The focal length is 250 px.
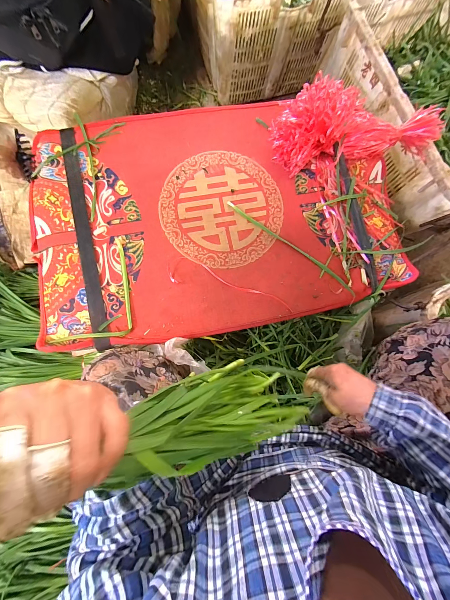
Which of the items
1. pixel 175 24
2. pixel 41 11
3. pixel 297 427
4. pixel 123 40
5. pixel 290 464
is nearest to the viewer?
pixel 290 464

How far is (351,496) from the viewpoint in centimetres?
19.3

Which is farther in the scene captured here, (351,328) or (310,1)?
(310,1)

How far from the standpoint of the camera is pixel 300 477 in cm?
27.2

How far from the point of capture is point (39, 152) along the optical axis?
51.1cm

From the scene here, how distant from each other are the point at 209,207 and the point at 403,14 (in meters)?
0.95

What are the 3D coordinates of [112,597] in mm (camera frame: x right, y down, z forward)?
(-85, 226, 189)

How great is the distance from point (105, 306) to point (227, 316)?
236mm

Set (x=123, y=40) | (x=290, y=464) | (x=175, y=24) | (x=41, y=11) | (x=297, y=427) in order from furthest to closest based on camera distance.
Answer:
1. (x=175, y=24)
2. (x=123, y=40)
3. (x=41, y=11)
4. (x=297, y=427)
5. (x=290, y=464)

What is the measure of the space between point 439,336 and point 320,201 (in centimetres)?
34.1

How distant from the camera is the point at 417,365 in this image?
1.252 feet

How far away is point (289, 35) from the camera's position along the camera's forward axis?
74.1cm

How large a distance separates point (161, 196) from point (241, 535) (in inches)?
21.21

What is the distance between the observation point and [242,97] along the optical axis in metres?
0.92

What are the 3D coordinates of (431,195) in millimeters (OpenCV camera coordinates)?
(534, -271, 625)

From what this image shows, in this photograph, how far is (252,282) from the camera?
0.51 metres

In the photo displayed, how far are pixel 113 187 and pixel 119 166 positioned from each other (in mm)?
49

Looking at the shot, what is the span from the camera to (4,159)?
49.3cm

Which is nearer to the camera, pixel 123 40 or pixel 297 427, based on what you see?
pixel 297 427

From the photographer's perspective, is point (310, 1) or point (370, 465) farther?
point (310, 1)

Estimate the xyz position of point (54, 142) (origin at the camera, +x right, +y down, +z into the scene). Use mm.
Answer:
(-353, -326, 505)

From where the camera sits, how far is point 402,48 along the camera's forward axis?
0.82m

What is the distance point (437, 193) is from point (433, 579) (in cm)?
74.5
